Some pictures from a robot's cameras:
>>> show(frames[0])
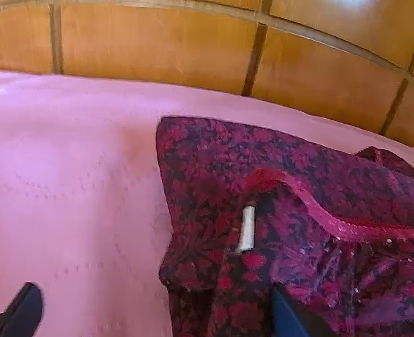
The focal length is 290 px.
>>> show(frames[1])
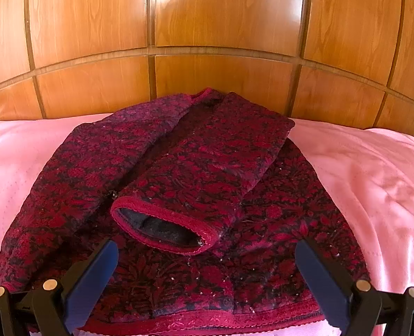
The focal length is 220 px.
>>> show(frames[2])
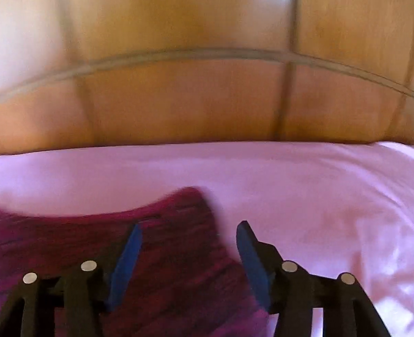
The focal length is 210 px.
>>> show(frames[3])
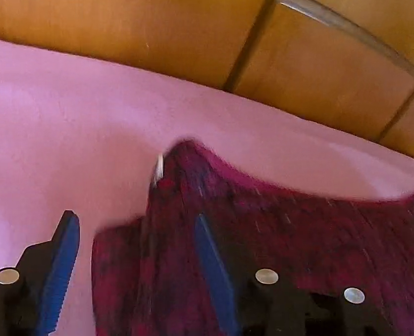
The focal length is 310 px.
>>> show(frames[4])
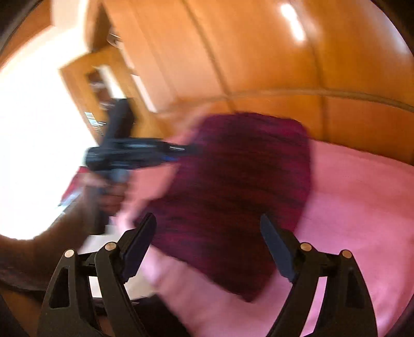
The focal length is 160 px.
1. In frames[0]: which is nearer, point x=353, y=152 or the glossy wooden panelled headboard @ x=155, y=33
point x=353, y=152
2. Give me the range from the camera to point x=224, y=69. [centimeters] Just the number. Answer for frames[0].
58
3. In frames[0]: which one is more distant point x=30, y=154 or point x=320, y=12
point x=320, y=12
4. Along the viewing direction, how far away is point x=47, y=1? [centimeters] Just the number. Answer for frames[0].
45
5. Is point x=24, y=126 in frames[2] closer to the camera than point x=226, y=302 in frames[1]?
No
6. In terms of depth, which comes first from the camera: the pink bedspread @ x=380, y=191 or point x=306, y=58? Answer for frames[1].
pink bedspread @ x=380, y=191
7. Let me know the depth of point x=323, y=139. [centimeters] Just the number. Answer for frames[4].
43
